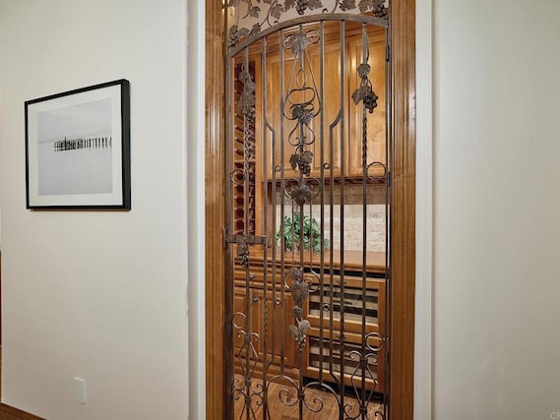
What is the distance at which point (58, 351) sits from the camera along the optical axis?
179 centimetres

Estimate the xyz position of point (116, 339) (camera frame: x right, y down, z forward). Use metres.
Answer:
(-0.82, 0.65, 1.64)

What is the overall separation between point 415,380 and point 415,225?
1.79 feet

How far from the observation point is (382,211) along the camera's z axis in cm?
272

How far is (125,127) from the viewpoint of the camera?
1.56m

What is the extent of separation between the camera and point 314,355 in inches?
84.4

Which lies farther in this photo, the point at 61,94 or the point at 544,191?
the point at 61,94

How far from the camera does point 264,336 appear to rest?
1.47 meters

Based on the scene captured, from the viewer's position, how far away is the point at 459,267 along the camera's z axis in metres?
1.16

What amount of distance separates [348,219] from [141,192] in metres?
1.72

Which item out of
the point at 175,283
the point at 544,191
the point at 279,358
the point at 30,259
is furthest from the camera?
the point at 279,358

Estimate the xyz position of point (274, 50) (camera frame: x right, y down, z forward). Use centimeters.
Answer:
(-4, -111, 233)

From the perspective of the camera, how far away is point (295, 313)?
140 centimetres

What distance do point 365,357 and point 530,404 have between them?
51 cm

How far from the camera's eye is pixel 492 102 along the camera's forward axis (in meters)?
1.11

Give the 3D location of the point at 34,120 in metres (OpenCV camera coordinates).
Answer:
(-1.37, -0.50, 1.82)

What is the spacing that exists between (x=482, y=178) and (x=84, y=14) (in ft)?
6.53

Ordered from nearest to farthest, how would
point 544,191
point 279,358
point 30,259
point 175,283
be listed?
point 544,191
point 175,283
point 30,259
point 279,358

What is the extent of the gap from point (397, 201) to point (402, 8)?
69 cm

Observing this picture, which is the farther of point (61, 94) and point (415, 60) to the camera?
point (61, 94)

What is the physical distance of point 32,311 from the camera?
1868 millimetres

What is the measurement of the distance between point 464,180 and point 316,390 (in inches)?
67.6

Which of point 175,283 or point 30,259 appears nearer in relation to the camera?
point 175,283
